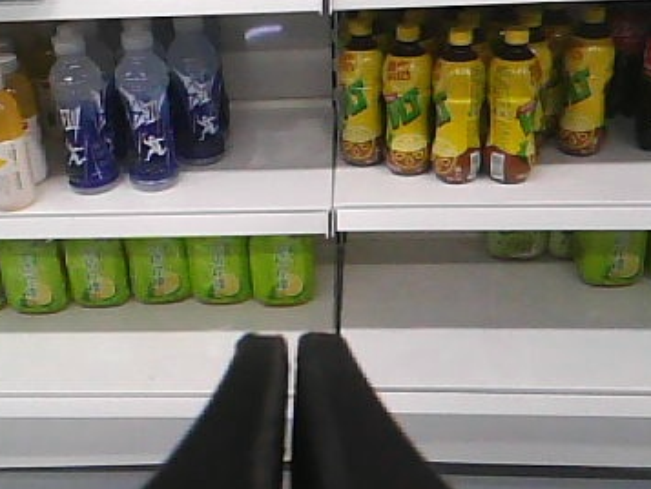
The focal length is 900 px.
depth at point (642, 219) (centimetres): 114.8
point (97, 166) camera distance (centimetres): 108.3
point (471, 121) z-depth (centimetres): 103.4
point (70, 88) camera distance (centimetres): 103.4
